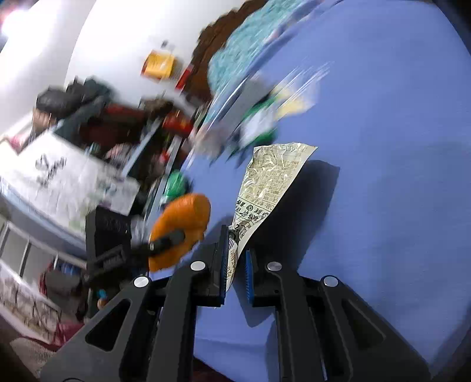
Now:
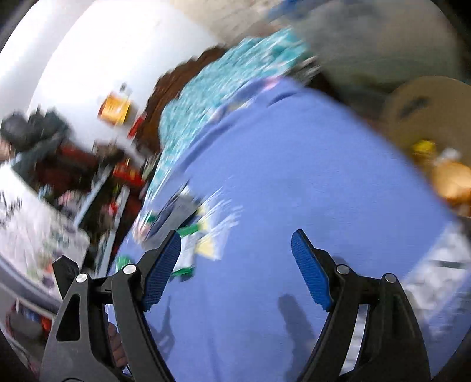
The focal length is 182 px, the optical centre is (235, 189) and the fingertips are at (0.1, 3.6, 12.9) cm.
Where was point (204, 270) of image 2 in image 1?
[292, 123]
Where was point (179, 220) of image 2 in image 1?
[250, 103]
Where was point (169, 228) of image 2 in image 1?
[238, 110]
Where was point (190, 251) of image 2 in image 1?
[269, 118]
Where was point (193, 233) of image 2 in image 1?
[269, 105]
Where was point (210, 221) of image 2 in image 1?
[291, 89]
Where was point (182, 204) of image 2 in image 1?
[253, 85]
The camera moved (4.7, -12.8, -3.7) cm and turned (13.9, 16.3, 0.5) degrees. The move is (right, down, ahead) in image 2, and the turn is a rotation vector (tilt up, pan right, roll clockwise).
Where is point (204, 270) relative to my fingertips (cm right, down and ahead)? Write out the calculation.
Same point in image 1: (292, 123)
Lens distortion: too large to triangulate
Estimated depth ≈ 22.5 cm
Right of the camera ≈ -4.1 cm
Down from the camera ≈ 10.9 cm
Offset = (right, down, depth) − fingertips = (-4.1, 10.9, 22.5) − (0.1, 3.6, 12.9) = (-4.2, 7.3, 9.6) cm
If I closed now, would that point be between the fingertips? no
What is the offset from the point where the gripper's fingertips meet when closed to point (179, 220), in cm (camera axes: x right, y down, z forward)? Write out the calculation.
Same point in image 1: (250, 103)
Lens distortion: too large to triangulate
Estimated depth ≈ 32.8 cm
Right of the camera ≈ -10.5 cm
Down from the camera ≈ 5.9 cm
Offset = (right, down, depth) − fingertips = (-10.5, 5.9, 32.8) − (0.1, 3.6, 12.9) = (-10.6, 2.3, 19.9) cm
If I closed now, would that point be between the fingertips? no
